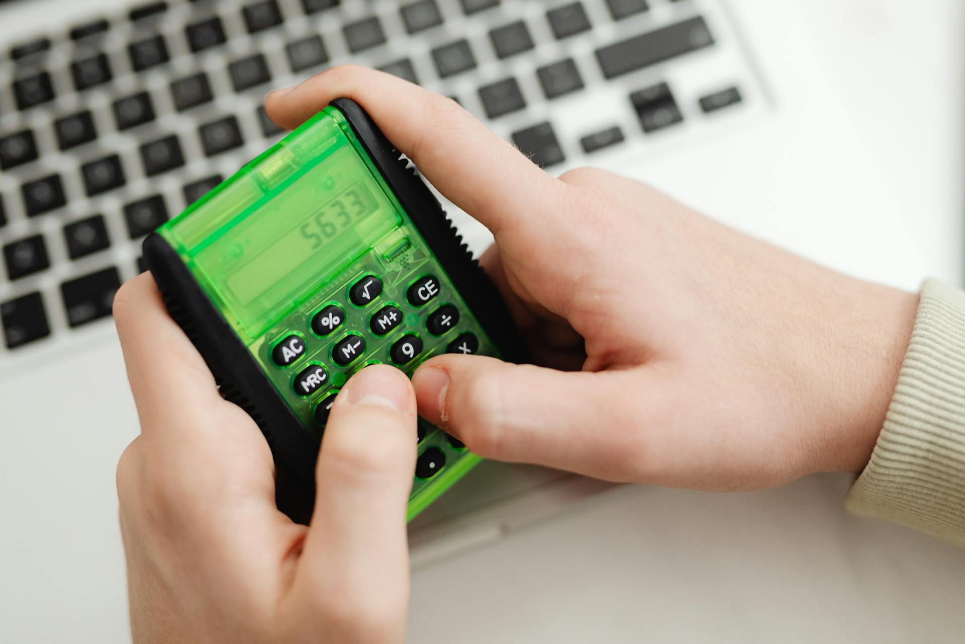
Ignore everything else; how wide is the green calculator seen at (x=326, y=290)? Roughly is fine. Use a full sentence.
The green calculator seen at (x=326, y=290) has a width of 70 millimetres.
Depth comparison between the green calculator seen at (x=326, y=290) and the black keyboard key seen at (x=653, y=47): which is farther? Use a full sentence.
Checking the green calculator seen at (x=326, y=290) against the black keyboard key seen at (x=653, y=47), the farther from the camera turns out to be the black keyboard key.
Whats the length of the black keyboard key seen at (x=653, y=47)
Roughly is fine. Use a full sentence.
The longest measurement of the black keyboard key seen at (x=653, y=47) is around 36 millimetres.
